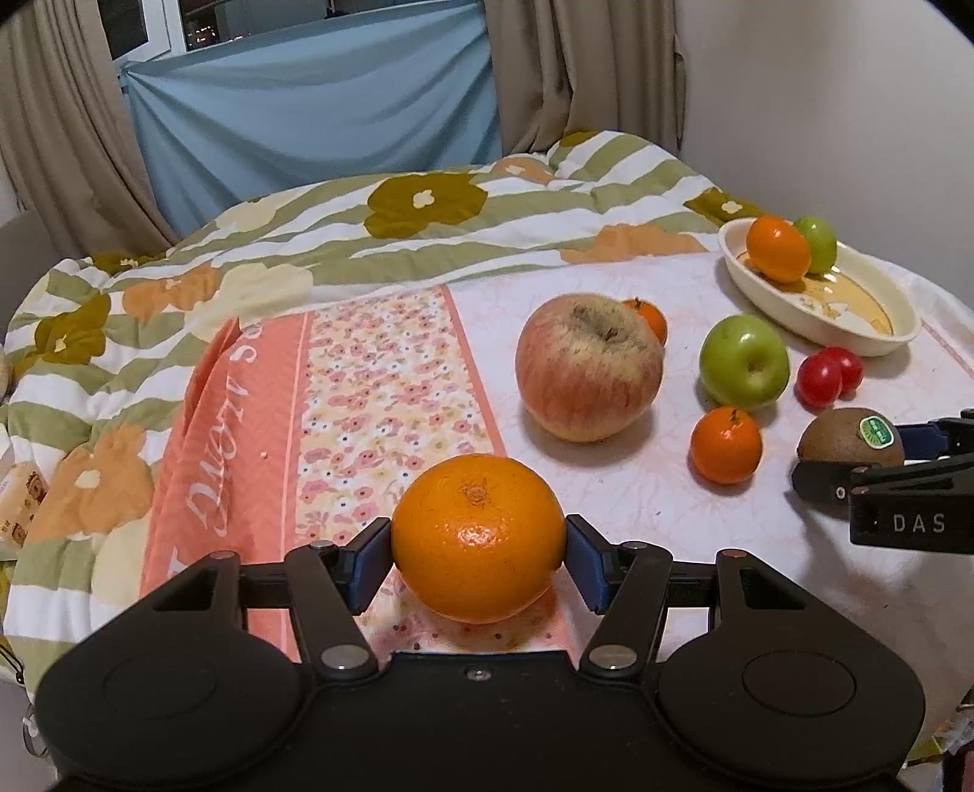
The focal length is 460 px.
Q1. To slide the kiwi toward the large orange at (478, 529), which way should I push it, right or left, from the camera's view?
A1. Left

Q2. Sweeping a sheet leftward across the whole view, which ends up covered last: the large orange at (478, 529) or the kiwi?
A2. The large orange

